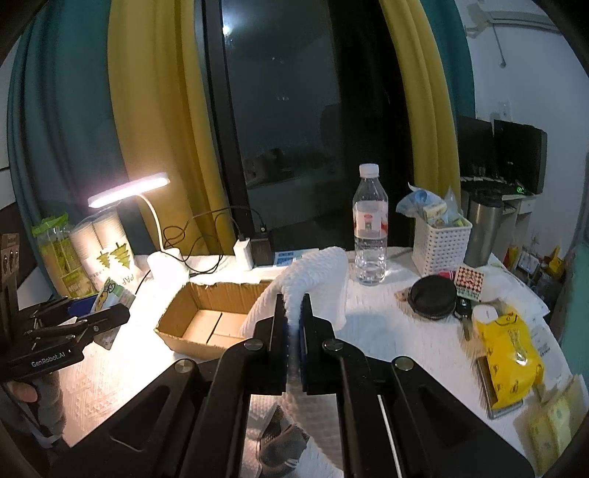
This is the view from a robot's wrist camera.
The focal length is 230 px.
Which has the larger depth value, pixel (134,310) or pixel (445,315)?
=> pixel (134,310)
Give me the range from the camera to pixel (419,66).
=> approx. 581 mm
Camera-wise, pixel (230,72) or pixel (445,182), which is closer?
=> pixel (230,72)
